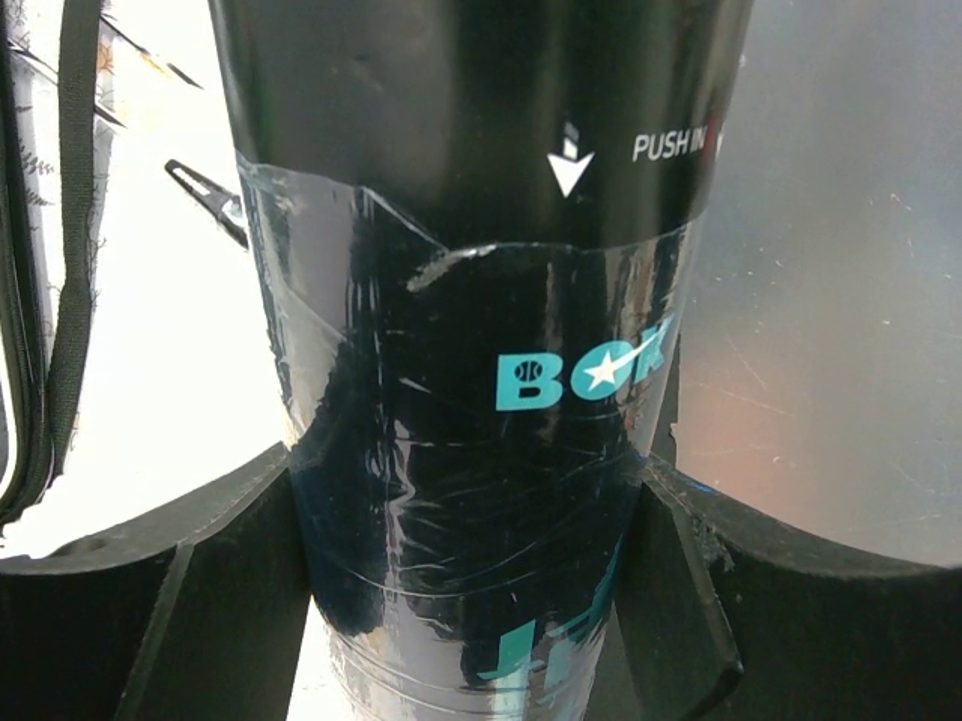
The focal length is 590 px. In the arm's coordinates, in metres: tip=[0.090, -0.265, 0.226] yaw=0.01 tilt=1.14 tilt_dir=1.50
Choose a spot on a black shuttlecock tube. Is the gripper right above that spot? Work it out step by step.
Black shuttlecock tube: pixel (475, 176)
Where the gripper would land: (463, 437)
Gap right in the picture ≈ -0.015 m (measured parallel to the ground, though from here the point appears right of the landing spot)
Gap up in the picture ≈ 0.011 m
Picture right, in the arm's axes = (cos(yaw), sin(yaw)) = (cos(0.01), sin(0.01)) = (1.000, 0.010)
Picture up, in the arm's axes = (-sin(yaw), cos(yaw)) = (-0.010, 1.000)
Move = gap right × picture right + gap up × picture up = -0.015 × (1.000, 0.010) + 0.011 × (-0.010, 1.000) = (-0.015, 0.011) m
New position = tip + move = (0.090, -0.265) + (-0.015, 0.011) = (0.075, -0.254) m
Length of the move = √((-0.015)² + 0.011²) = 0.019 m
Lined up (within 0.02 m)? 0.019 < 0.02, so yes
